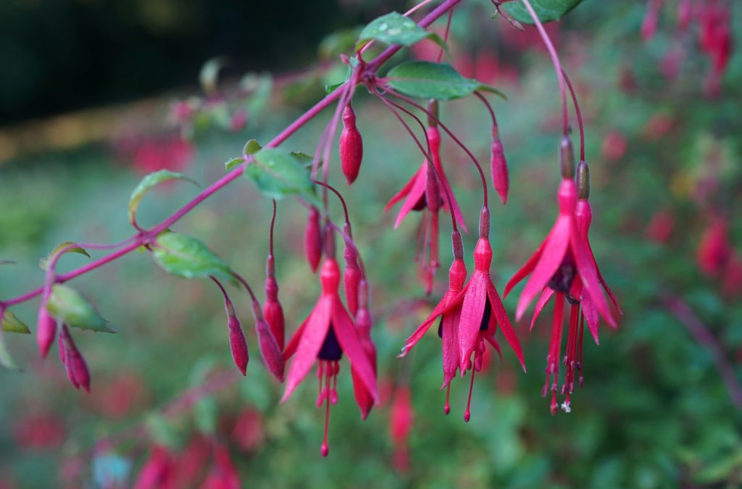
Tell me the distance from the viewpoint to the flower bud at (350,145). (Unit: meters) About 0.214 m.
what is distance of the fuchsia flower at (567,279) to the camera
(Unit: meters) About 0.197 m.
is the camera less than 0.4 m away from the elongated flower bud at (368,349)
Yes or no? Yes.
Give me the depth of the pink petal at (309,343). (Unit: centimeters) About 19.4 cm.
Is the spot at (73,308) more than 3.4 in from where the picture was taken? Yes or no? Yes.
